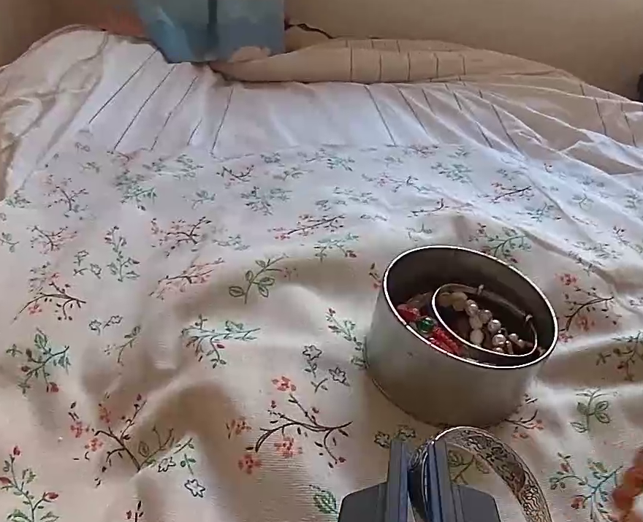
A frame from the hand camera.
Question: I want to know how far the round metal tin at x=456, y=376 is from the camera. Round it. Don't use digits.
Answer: nineteen centimetres

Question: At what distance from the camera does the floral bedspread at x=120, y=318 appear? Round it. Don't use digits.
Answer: twenty-nine centimetres

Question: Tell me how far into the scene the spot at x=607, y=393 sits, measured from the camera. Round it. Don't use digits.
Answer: twenty-one centimetres

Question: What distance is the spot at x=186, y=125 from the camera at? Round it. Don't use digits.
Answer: sixty-one centimetres

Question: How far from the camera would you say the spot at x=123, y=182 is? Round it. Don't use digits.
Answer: fifty centimetres

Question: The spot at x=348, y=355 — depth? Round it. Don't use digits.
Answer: twenty-four centimetres

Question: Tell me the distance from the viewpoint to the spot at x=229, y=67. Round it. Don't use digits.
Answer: eighty-three centimetres

